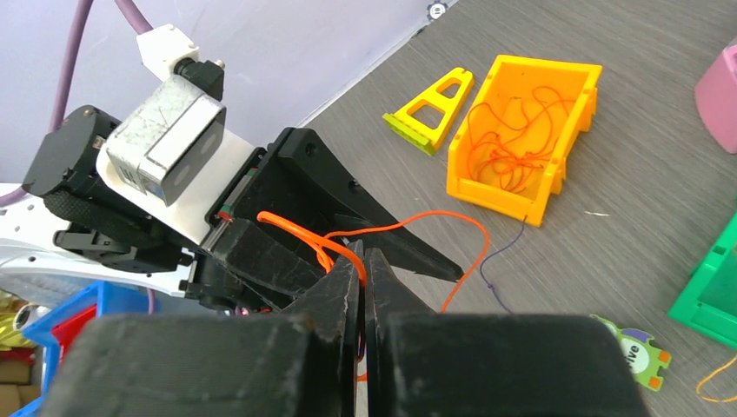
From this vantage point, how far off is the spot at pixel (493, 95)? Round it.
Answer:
47 cm
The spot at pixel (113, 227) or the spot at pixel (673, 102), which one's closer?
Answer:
The spot at pixel (113, 227)
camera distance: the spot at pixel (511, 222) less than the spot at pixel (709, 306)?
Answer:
No
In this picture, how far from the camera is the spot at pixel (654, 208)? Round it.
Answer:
40 cm
